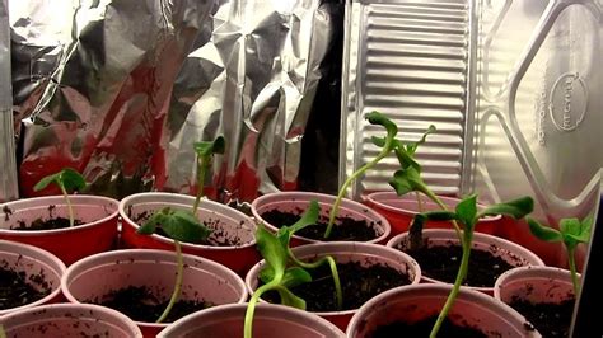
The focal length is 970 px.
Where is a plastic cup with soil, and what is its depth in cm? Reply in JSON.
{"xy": [353, 277], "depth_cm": 53.5}
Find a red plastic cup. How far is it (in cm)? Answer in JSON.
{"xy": [345, 257], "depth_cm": 55.2}
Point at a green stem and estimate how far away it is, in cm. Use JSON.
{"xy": [350, 181], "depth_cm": 57.0}
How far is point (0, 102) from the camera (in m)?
0.597
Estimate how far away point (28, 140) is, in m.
0.617
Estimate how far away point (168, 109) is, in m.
0.637
